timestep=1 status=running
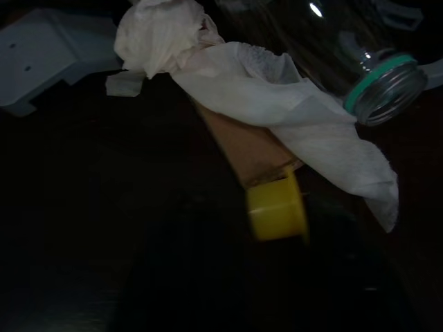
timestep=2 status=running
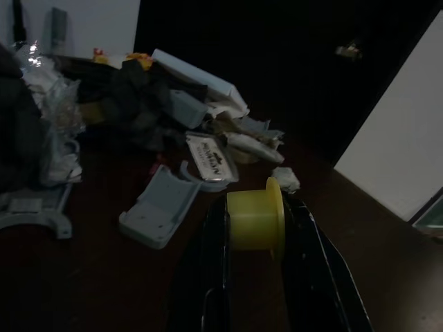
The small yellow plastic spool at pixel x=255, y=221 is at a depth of 9.5 cm.
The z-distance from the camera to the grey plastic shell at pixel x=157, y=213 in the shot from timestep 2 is 29.5 cm.
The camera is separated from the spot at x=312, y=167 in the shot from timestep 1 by 13.8 cm.
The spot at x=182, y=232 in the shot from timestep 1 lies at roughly 7.8 cm from the camera.
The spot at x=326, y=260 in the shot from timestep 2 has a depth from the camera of 7.4 cm.
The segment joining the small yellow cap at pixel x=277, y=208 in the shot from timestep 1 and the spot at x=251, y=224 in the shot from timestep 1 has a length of 1.2 cm.
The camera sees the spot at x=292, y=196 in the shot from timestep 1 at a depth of 9.2 cm.
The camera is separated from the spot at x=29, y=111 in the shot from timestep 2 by 24.4 cm.
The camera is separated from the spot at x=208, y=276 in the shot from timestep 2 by 7.1 cm.
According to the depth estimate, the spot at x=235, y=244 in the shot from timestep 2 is 9.7 cm from the camera.
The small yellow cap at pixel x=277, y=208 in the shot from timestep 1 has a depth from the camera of 9.2 cm.
